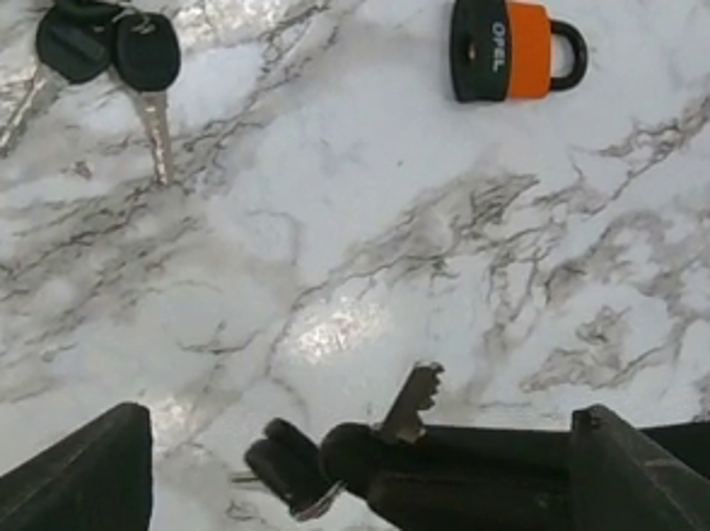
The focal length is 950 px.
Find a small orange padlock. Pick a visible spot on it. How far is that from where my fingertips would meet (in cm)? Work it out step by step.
Where the fingertips would meet: pixel (362, 425), depth ~ 14.9 cm
Small orange padlock: pixel (501, 39), depth ~ 40.4 cm
Forward = object depth - fingertip depth = 40.4 - 14.9 = 25.5 cm
Right of the fingertips ~ 4.8 cm
Down from the fingertips ~ -13.3 cm
Distance = sqrt(forward**2 + right**2 + down**2) = sqrt(25.5**2 + 4.8**2 + (-13.3)**2) = 29.2 cm
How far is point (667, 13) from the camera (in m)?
0.481
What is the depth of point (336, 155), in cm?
40.0
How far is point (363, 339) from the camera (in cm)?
41.5
